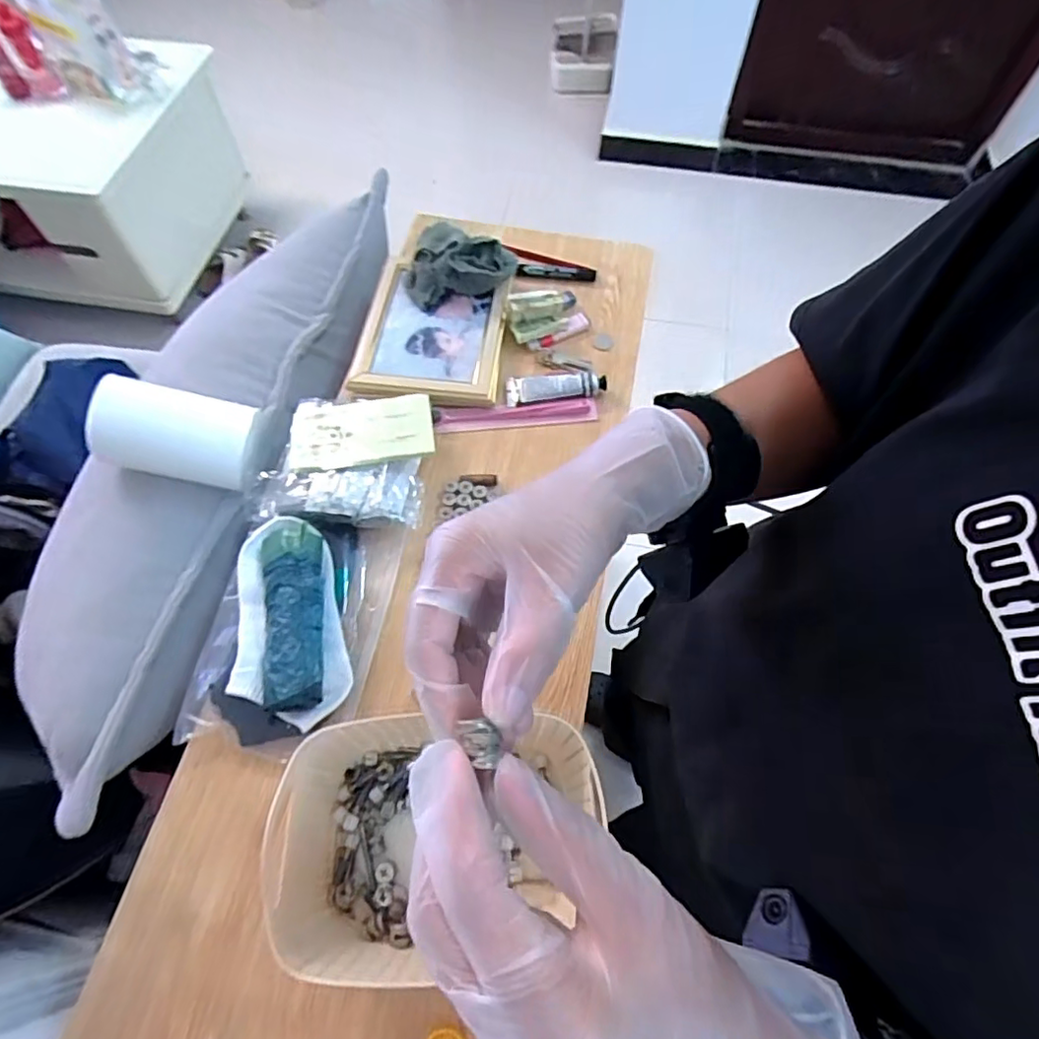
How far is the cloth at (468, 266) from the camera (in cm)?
68.9
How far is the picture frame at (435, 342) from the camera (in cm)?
68.5
